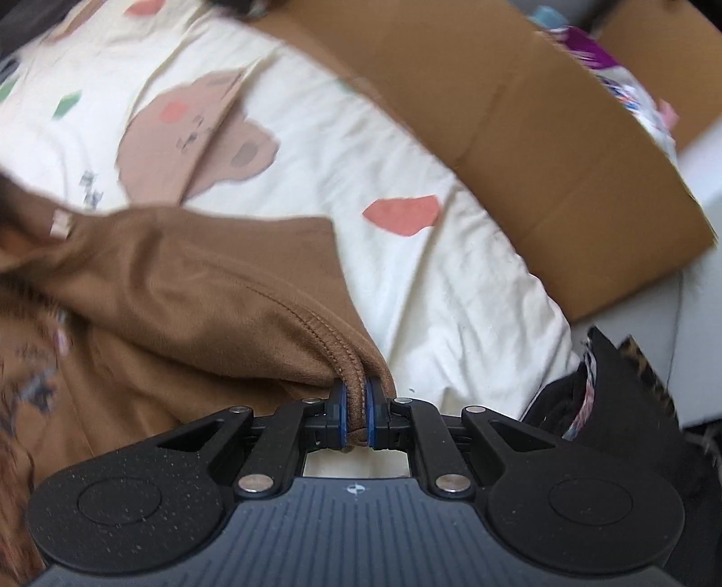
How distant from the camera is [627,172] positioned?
0.605ft

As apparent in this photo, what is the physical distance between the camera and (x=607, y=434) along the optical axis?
15.0 centimetres

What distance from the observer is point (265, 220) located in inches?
8.55

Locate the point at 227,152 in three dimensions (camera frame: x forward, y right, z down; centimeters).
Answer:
(26.3, -11.9, -14.0)

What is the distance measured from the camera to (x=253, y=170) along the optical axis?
265 millimetres

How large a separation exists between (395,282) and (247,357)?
0.15 m

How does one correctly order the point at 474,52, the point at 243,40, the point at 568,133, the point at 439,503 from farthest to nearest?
the point at 243,40, the point at 474,52, the point at 568,133, the point at 439,503

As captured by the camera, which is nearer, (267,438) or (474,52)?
(267,438)

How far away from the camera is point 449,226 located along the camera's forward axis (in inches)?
11.65

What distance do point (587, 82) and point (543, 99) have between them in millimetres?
51

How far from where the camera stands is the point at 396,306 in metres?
0.24

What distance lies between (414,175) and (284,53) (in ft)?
0.84

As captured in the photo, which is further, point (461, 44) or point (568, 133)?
point (461, 44)

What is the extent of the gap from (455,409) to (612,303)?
0.20 metres

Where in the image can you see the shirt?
(180,289)

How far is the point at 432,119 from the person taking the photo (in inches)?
13.39

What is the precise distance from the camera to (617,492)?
43 millimetres

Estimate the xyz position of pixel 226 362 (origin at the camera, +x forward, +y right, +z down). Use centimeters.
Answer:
(13.7, -5.8, 2.4)
